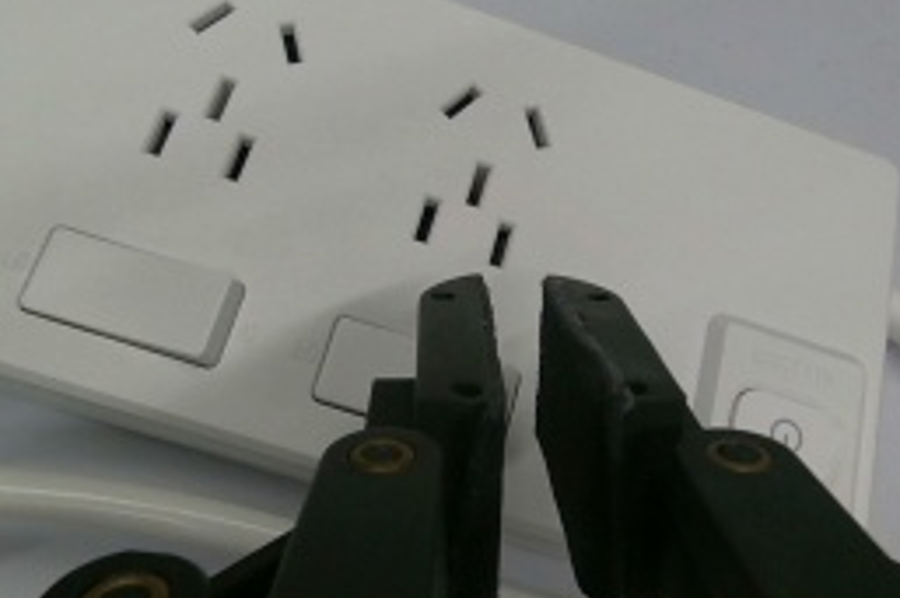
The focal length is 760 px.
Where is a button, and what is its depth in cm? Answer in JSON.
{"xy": [159, 302], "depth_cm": 11.1}
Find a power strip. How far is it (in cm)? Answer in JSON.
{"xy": [124, 148], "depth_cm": 11.8}
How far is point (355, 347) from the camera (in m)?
0.114
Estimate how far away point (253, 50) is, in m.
0.126
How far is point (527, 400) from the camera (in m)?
0.102
